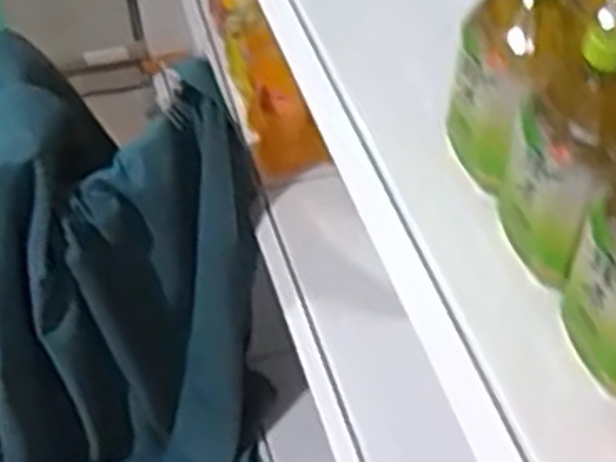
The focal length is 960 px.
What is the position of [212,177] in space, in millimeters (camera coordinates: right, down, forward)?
(-124, -72, 1282)

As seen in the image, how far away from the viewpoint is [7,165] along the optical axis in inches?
47.20

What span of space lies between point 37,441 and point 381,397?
0.63 m

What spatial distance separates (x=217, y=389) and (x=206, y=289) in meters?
0.21

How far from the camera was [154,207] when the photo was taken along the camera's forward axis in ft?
4.24

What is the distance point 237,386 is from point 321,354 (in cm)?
28.6

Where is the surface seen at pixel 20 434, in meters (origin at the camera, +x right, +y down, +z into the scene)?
(-0.445, 0.315, 1.587)

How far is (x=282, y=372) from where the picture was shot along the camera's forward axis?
1676 millimetres

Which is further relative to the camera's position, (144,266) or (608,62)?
(144,266)

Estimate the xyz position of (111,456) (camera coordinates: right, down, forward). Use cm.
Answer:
(-31.7, 36.4, 164.4)

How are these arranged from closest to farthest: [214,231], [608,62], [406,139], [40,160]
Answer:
[608,62] < [406,139] < [40,160] < [214,231]

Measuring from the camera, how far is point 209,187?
1.28m

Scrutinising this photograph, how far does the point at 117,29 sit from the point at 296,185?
1.22 metres

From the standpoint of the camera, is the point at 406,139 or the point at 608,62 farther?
the point at 406,139

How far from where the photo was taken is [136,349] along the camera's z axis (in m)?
1.46

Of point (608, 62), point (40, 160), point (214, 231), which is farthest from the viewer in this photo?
point (214, 231)

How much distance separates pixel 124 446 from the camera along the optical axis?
5.382 ft

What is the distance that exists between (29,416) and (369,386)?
59.8cm

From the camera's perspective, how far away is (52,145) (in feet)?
4.02

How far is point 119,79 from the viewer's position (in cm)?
231.0

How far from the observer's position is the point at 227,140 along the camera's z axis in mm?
1267

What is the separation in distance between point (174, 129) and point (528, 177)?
0.65 metres
